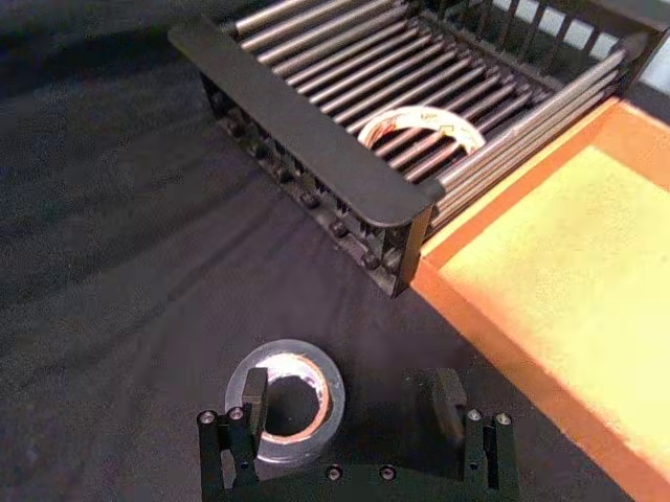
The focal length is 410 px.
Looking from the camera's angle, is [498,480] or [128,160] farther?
[128,160]

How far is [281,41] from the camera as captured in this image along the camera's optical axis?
333mm

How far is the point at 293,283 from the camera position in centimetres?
26.5

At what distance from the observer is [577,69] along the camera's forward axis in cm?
31.7

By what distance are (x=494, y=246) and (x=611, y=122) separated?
136mm

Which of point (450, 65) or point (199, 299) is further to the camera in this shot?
point (450, 65)

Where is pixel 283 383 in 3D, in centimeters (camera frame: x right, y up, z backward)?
(-3.1, -7.1, -23.2)

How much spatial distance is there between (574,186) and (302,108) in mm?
208

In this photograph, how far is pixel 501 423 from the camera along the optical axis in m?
0.151

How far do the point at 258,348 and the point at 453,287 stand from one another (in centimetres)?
11.0

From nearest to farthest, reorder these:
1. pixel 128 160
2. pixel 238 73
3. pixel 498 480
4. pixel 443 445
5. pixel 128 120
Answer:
pixel 498 480 → pixel 443 445 → pixel 238 73 → pixel 128 160 → pixel 128 120

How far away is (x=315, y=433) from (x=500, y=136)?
18.1cm

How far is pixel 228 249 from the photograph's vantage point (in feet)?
0.922

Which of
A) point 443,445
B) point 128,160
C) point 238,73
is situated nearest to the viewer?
point 443,445

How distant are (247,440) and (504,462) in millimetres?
90

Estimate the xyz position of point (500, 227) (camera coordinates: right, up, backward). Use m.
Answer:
(0.112, 0.020, -0.281)

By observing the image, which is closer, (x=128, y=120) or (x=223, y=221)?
(x=223, y=221)

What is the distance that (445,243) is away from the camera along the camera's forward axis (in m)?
0.239

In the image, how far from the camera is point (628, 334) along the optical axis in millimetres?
239

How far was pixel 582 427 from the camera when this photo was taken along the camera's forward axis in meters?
0.196

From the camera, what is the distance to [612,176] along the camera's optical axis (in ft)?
0.994

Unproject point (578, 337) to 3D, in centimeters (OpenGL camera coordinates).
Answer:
(14.1, -4.7, -23.9)

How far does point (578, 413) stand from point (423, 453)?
7.7cm
